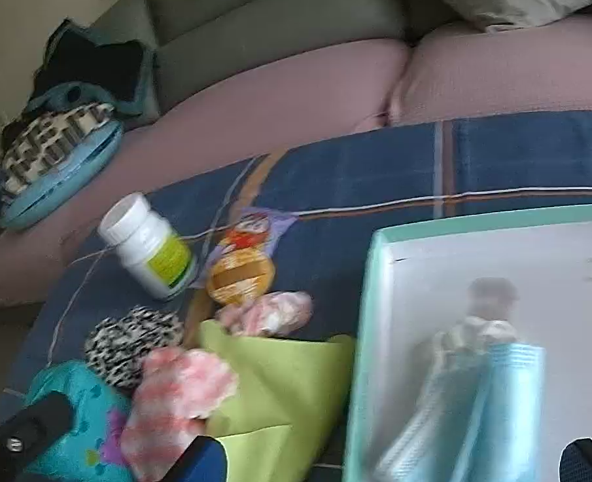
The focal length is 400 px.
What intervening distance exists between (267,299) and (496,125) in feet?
0.96

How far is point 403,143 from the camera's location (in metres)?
0.40

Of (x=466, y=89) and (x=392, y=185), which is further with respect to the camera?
(x=466, y=89)

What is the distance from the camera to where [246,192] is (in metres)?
0.45

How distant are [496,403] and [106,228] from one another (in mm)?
330

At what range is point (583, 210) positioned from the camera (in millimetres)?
210

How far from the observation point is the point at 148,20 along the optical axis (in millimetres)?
1178

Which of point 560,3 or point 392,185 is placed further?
point 560,3

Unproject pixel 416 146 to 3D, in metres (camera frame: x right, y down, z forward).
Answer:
(0.116, -0.099, 0.388)

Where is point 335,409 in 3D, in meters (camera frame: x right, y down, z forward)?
(0.020, 0.093, 0.209)

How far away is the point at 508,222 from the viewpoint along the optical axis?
23.5cm

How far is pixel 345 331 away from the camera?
257 mm

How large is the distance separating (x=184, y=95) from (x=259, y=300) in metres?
1.07

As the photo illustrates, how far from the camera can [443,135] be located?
15.16 inches

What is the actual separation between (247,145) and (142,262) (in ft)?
0.98

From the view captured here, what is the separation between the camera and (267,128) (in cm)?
61.8

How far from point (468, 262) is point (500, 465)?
14.5 cm

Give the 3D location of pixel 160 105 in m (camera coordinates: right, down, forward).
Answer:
(-0.452, -0.449, 1.210)

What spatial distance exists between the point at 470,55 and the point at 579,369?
0.54m

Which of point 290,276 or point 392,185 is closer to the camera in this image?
point 290,276

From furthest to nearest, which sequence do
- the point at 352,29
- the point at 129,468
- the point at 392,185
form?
the point at 352,29
the point at 392,185
the point at 129,468

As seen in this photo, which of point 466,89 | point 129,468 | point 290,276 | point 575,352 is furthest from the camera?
point 466,89

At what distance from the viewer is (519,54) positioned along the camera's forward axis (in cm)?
49.4
